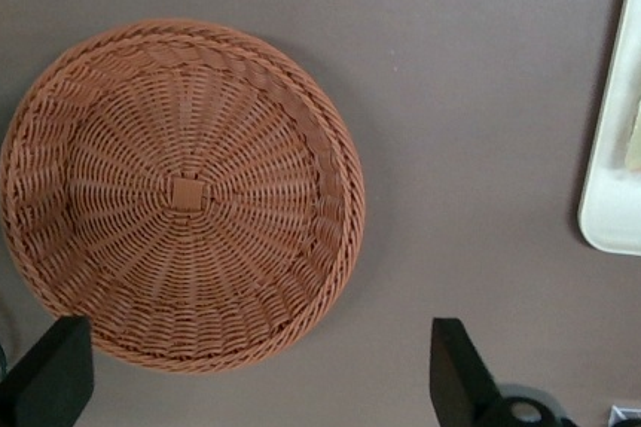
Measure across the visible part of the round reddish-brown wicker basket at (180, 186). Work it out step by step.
Physical span ≈ 28.8 cm
Opposite edges: (35, 85), (330, 304)
Apparent span = √((330 - 35)² + (304 - 85)²) = 367 px
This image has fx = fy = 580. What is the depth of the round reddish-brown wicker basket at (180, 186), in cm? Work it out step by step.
Depth = focal length · physical span / apparent span = 580 · 28.8 / 367 = 45.5 cm
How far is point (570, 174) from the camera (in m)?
0.51
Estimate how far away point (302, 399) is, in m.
0.55
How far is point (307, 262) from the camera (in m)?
0.50
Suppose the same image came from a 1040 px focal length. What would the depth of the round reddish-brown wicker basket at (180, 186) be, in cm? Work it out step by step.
Depth = focal length · physical span / apparent span = 1040 · 28.8 / 367 = 81.6 cm
